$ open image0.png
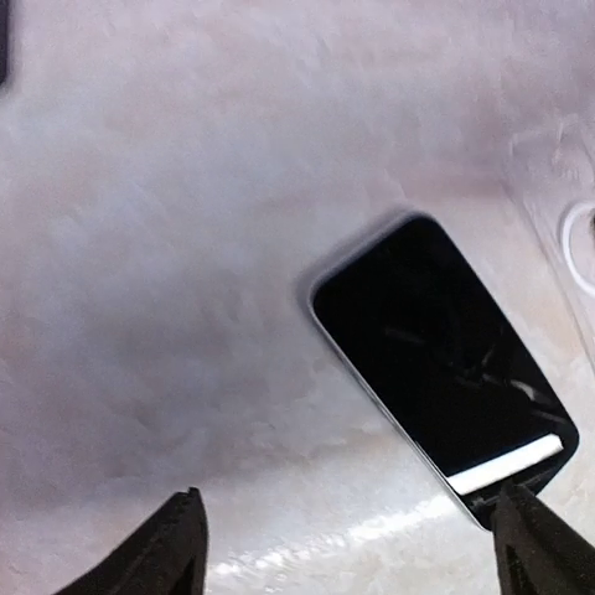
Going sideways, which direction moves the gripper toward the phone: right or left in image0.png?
right

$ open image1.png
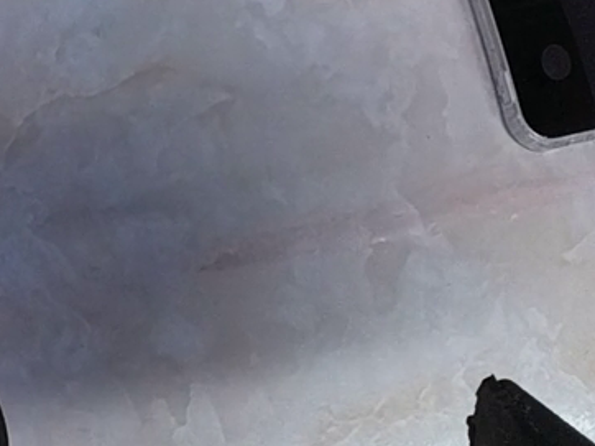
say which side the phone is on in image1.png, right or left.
right

